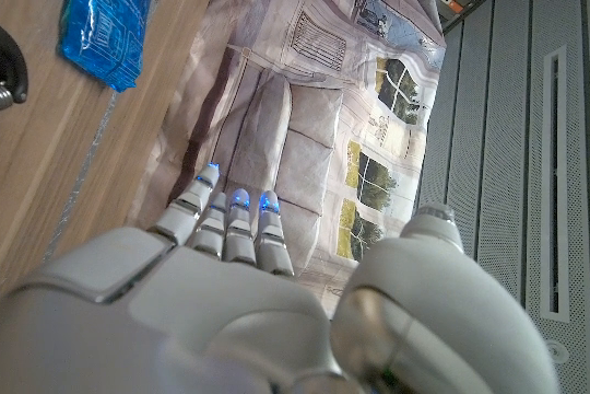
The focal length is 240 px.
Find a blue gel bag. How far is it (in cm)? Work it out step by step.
Position in the image: (104, 23)
Opposite edges: (61, 37), (143, 47)
Apparent size = sqrt((143 - 61)^2 + (47 - 37)^2) = 83 px
True size ≈ 8.6 cm
Depth = focal length * true size / apparent size = 240 * 8.6 / 83 = 24.9 cm
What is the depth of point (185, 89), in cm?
63.1
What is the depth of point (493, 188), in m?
1.268
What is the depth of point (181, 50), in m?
0.582
